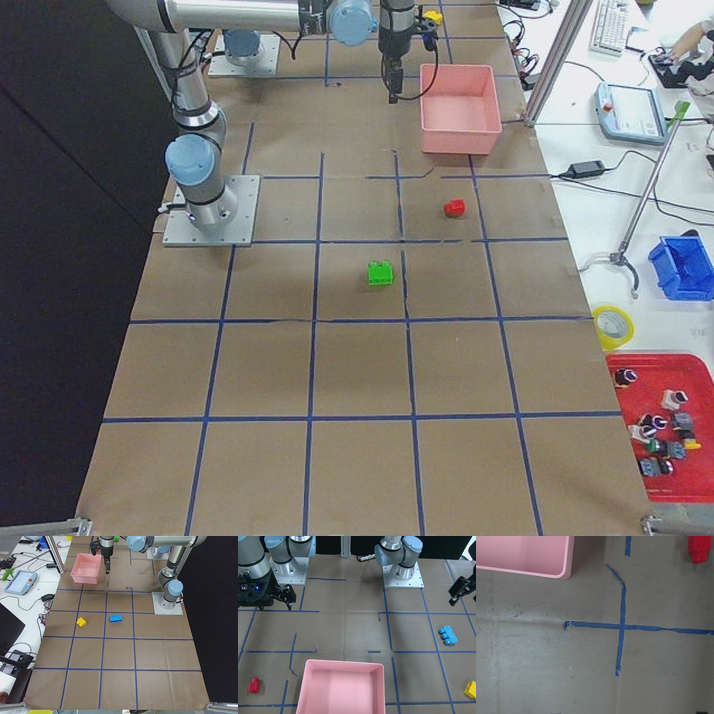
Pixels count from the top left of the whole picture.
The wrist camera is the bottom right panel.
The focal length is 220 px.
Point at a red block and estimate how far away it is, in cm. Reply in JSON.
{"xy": [699, 544], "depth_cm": 38.5}
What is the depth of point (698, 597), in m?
0.432
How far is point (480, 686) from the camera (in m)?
0.448
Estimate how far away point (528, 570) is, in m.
0.413
